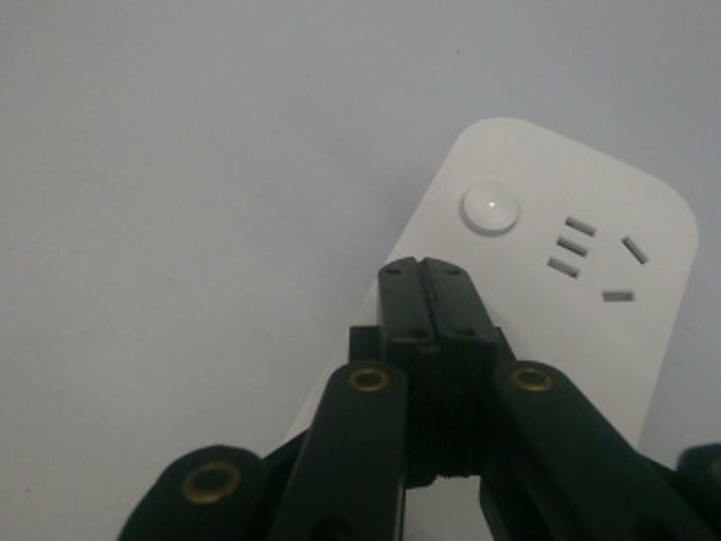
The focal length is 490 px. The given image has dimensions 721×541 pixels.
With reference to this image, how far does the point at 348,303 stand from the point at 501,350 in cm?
7.8

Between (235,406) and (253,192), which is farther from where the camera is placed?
(253,192)

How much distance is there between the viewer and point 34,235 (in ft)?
0.511

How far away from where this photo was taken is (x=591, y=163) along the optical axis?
5.10 inches

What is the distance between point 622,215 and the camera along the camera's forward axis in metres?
0.124

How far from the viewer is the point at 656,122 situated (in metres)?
0.176

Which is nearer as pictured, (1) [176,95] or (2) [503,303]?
(2) [503,303]

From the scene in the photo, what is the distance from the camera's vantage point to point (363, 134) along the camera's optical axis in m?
0.173

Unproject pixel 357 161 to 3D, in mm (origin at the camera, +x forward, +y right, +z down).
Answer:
(168, -1, -37)

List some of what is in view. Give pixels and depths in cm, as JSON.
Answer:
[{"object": "power strip", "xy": [607, 339], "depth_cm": 11.1}]

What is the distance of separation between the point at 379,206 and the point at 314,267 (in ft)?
0.099

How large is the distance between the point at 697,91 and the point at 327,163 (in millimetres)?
143

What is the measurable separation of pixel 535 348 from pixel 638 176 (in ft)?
0.187

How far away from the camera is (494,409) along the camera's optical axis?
0.228 feet

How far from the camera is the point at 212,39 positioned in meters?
0.189

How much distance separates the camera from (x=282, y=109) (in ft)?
0.578

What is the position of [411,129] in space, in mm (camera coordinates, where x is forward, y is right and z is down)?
(173, 18, -50)
